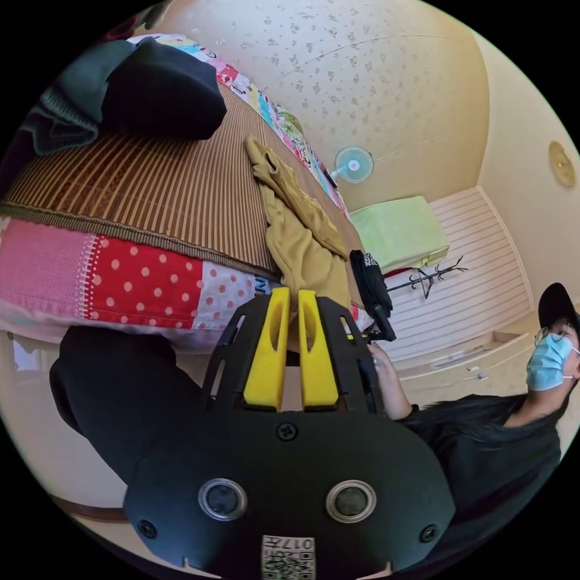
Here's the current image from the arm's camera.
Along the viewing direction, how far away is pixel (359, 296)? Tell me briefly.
100 centimetres from the camera.
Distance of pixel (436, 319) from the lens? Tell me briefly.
Around 230 centimetres.
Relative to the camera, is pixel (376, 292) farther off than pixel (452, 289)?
no
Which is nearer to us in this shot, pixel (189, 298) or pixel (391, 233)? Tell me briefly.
That would be pixel (189, 298).
